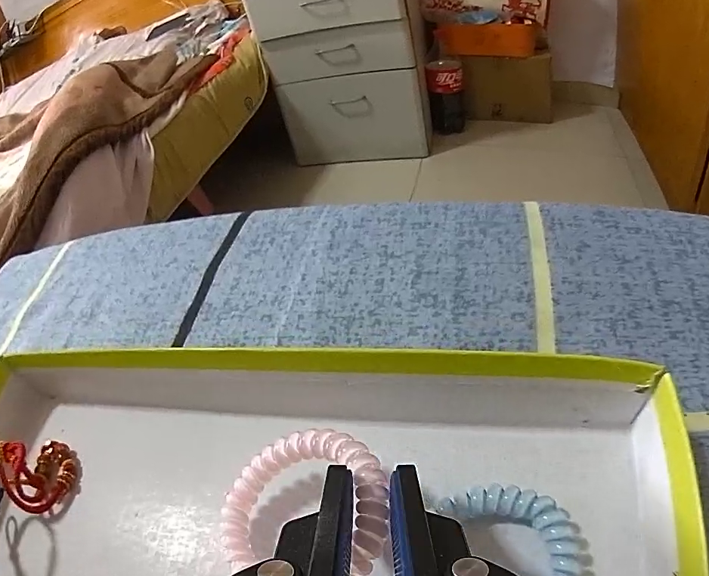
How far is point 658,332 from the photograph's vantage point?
0.15m

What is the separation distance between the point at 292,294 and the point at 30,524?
158 mm

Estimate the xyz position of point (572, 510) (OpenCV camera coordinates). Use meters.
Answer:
(0.065, 0.063, 0.115)

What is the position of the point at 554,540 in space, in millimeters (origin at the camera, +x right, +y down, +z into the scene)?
(56, 68, 107)

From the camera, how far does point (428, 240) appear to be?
209 millimetres

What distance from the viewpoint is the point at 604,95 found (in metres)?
1.34

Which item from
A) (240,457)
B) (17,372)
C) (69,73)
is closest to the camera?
(240,457)

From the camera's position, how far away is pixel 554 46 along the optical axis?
129.7cm

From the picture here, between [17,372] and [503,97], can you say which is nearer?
[17,372]

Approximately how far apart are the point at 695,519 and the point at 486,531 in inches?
2.37

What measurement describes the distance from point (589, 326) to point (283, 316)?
0.12 metres

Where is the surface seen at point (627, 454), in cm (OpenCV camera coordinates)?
(8.7, 5.0, 12.3)

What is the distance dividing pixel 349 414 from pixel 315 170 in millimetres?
1231

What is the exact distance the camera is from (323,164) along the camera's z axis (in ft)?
4.37

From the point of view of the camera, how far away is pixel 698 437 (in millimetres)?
120

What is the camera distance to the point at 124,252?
0.883 ft

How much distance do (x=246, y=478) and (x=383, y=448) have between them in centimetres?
4.5

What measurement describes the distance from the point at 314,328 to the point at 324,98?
1119 mm

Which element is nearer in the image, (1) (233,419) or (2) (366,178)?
(1) (233,419)

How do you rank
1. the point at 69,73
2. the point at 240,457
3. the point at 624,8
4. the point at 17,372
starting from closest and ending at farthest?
the point at 240,457 → the point at 17,372 → the point at 624,8 → the point at 69,73

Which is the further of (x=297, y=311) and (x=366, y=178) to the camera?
(x=366, y=178)

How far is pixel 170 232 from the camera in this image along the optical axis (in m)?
0.27

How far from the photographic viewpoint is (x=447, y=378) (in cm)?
13.2
